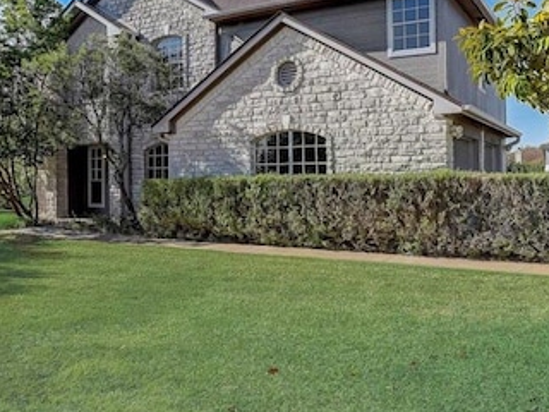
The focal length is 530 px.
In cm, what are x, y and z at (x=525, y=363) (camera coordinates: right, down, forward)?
(236, 147, 480)

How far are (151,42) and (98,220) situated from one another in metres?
6.94

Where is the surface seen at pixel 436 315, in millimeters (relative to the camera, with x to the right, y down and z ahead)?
(2058, 1365, 6566)

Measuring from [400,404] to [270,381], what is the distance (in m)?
1.16

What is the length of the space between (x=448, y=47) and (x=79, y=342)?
1252cm

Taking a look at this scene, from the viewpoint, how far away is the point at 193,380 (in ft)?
15.9

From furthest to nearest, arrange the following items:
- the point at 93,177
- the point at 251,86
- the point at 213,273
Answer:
the point at 93,177, the point at 251,86, the point at 213,273

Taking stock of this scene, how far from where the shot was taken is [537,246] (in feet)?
32.3

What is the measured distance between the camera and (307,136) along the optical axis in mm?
14706

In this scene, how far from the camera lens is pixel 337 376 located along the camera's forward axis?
4727 mm

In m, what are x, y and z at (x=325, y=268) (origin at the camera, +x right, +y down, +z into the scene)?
(0.99, 1.16, 10.01)

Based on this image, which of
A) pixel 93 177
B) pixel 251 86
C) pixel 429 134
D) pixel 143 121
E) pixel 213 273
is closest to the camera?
pixel 213 273

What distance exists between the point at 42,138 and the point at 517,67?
17.2 m

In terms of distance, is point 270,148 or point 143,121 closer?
point 270,148

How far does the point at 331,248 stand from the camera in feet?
41.3

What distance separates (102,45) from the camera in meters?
17.2

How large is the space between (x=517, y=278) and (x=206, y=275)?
210 inches

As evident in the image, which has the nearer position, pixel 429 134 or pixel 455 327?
pixel 455 327

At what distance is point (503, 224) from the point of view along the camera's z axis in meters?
10.2

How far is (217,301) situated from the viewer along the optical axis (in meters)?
7.73

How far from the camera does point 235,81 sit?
15.5 metres

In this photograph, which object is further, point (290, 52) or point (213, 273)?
point (290, 52)

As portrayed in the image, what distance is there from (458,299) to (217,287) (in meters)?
3.74
